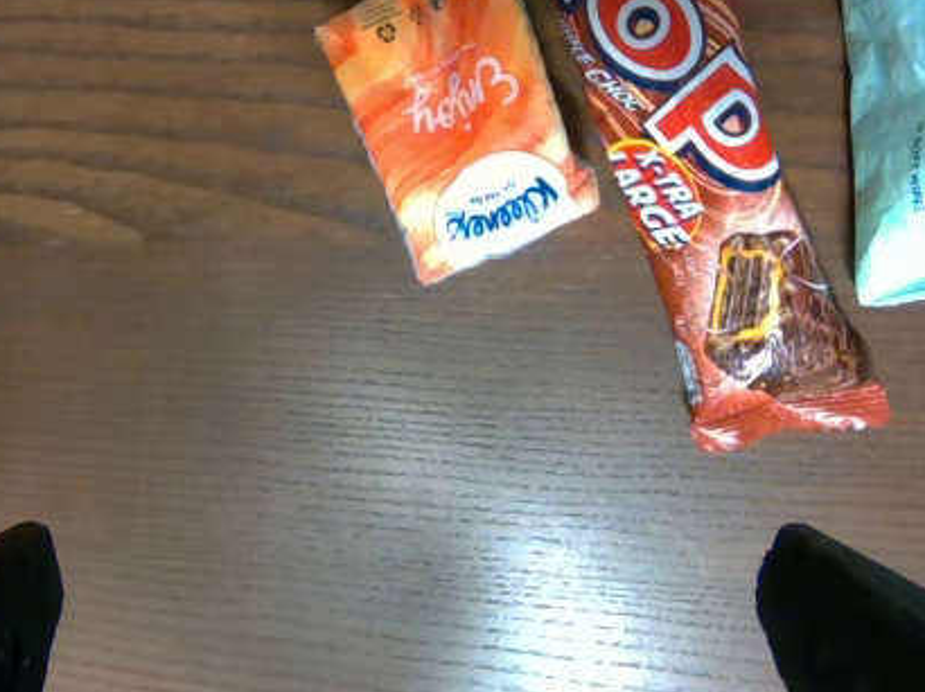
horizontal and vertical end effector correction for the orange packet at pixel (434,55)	Right by 1cm and up by 5cm
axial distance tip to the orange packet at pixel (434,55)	12cm
